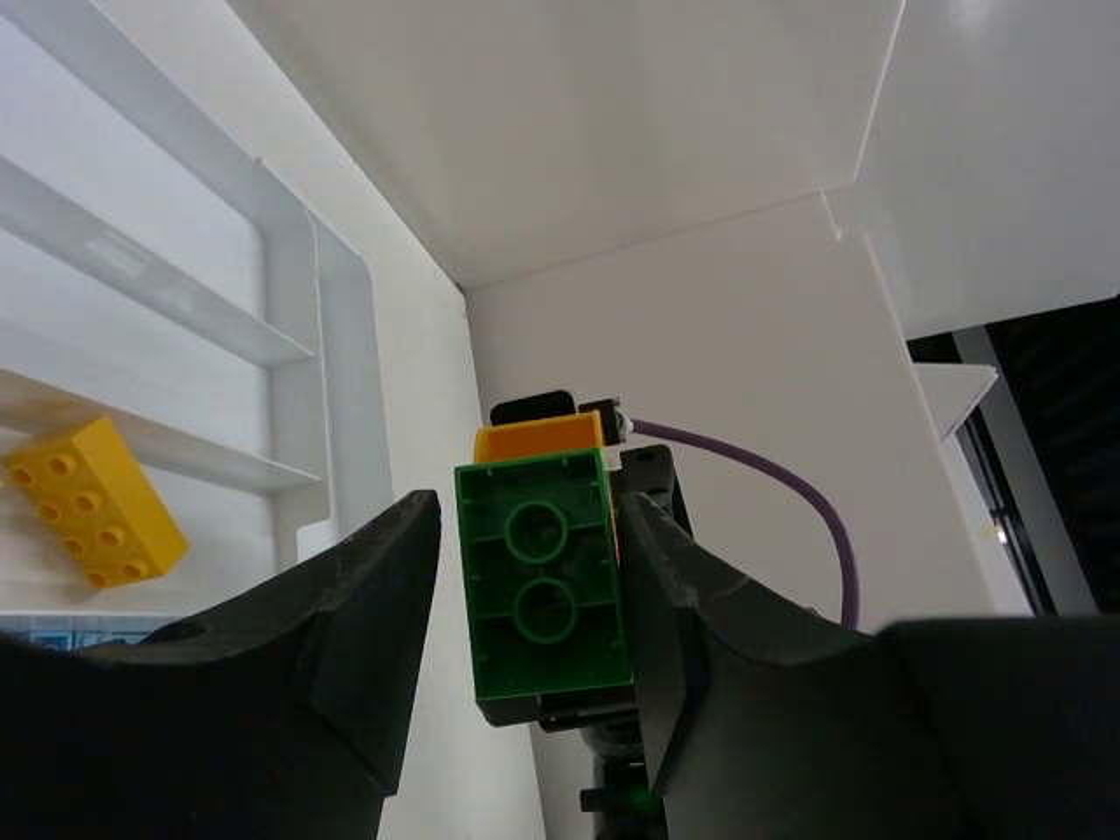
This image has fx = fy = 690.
> In the frame, is the green lego at <534, 515> to the right or to the left of the yellow lego at <83, 480>?
Right.
> is the green lego at <534, 515> too wide for a gripper opening of 0.01 m? (yes/no)
Yes.
> versus the yellow lego at <83, 480>, is the green lego at <534, 515> farther or closer in camera depth?
Closer.
